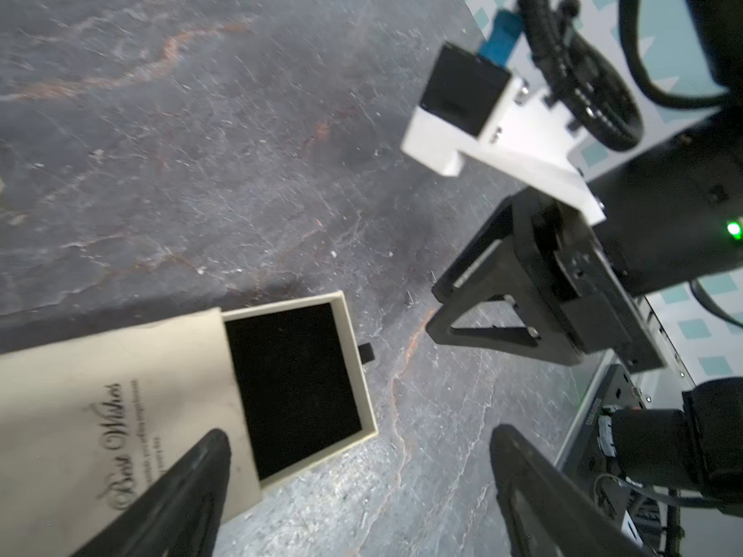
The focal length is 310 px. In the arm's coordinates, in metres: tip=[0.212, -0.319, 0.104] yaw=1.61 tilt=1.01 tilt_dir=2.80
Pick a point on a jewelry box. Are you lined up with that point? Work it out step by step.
Jewelry box: at (76, 395)
Going straight down, the gripper lands at: (285, 440)
Error right in the picture ≈ -0.081 m
Error up in the picture ≈ 0.014 m
Picture right, in the arm's axes = (cos(yaw), sin(yaw)) = (cos(1.61), sin(1.61)) = (-0.039, 0.999)
Picture up, in the arm's axes = (-sin(yaw), cos(yaw)) = (-0.999, -0.039)
Move = error right × picture right + error up × picture up = -0.081 × (-0.039, 0.999) + 0.014 × (-0.999, -0.039) = (-0.011, -0.081) m
Goal = tip + move = (0.212, -0.319) + (-0.011, -0.081) = (0.201, -0.400) m
Distance to move = √((-0.011)² + (-0.081)²) = 0.082 m
Lined up (within 0.02 m)? 0.082 ≥ 0.02, so no
